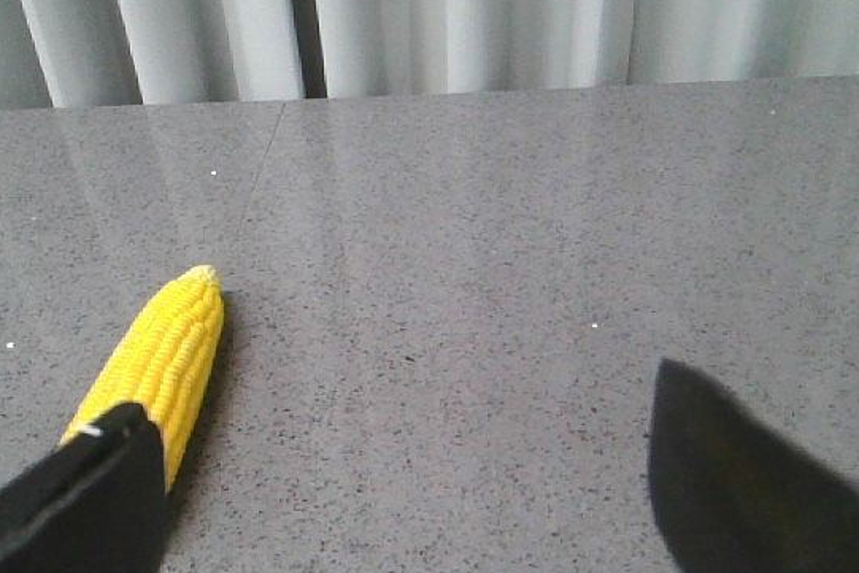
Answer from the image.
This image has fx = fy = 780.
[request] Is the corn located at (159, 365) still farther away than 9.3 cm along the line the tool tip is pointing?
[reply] yes
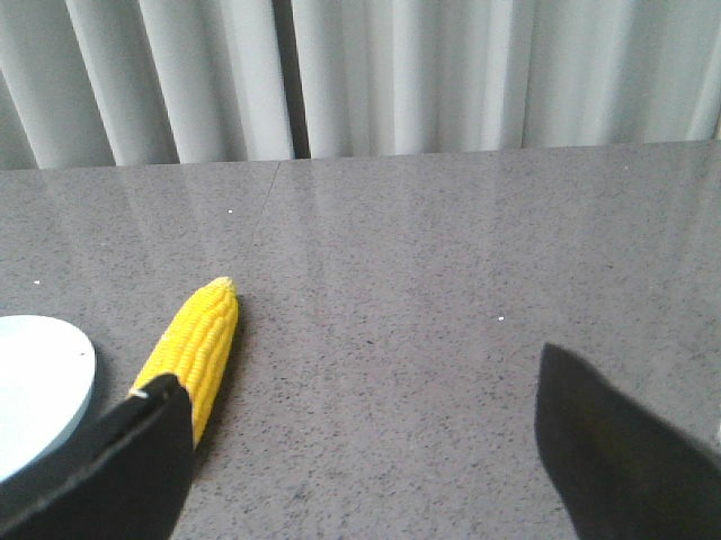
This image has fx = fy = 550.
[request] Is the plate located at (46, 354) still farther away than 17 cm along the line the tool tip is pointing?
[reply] yes
